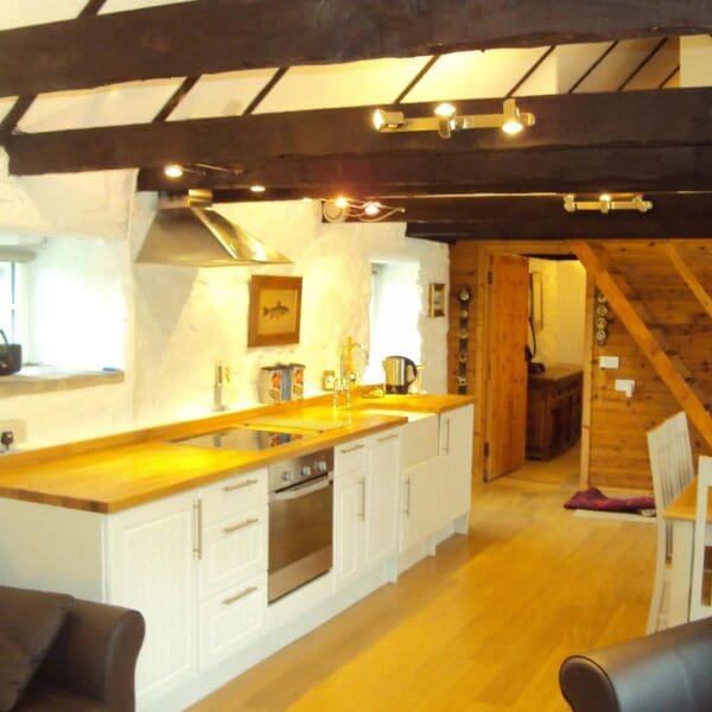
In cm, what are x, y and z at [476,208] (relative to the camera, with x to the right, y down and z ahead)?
(69, -84, 495)

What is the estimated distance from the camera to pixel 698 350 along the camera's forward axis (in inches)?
261

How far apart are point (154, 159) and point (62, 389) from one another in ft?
3.35

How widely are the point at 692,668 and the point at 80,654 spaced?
1.70m

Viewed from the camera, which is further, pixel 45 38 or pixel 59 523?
pixel 59 523

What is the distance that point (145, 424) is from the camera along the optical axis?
13.0ft

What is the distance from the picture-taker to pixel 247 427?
173 inches

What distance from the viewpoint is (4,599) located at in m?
2.65

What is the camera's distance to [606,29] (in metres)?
1.71

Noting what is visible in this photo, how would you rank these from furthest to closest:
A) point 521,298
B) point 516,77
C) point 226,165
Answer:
point 521,298
point 516,77
point 226,165

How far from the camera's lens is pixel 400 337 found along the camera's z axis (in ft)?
22.1

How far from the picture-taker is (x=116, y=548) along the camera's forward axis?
2.88 meters

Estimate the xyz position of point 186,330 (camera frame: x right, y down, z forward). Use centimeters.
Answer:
(-82, -12, 422)

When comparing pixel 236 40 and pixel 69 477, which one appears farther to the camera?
pixel 69 477

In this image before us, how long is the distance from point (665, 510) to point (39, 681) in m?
2.35

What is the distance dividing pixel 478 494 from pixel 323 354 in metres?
2.23

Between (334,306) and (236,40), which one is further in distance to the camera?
(334,306)

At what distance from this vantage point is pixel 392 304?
22.1ft

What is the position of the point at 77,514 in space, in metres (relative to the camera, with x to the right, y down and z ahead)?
(-0.92, 0.52, 2.88)

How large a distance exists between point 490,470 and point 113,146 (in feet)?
16.4

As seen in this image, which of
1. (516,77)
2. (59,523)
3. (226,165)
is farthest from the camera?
(516,77)

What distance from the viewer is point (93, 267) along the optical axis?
3.80 metres

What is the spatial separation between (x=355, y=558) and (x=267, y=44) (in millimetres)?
2984
